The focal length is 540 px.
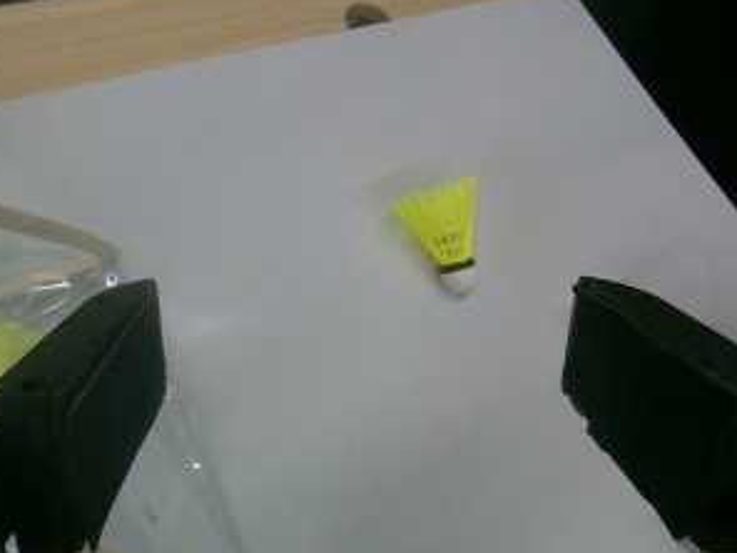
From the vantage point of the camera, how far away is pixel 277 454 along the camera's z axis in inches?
12.77

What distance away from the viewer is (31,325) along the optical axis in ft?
0.960

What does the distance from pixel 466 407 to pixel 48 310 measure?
0.918ft

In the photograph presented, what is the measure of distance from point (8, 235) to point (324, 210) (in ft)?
0.689

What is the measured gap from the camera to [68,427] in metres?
0.059

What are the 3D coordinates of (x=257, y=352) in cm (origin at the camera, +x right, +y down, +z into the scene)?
(-7.2, 4.9, 34.2)

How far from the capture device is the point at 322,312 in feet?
1.210

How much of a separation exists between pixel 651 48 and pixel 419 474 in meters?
0.586

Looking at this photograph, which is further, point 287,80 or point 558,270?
point 558,270

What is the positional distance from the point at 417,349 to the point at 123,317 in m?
0.321

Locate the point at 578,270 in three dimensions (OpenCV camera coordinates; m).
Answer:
(0.173, -0.005, 0.470)

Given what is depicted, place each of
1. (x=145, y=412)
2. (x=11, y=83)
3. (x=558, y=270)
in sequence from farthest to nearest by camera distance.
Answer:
(x=558, y=270)
(x=11, y=83)
(x=145, y=412)

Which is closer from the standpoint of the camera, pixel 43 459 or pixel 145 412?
pixel 43 459

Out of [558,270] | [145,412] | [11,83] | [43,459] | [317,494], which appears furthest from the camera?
[558,270]

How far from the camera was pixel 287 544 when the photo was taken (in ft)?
1.014

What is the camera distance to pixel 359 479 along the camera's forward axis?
0.339m

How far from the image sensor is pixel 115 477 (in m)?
0.071

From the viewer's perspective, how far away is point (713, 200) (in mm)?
569

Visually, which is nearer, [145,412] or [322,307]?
[145,412]

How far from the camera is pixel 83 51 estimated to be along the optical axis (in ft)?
1.283

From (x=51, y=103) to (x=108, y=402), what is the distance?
1.179ft

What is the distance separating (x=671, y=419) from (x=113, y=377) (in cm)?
7.7

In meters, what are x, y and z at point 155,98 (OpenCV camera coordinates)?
(-0.156, -0.131, 0.379)
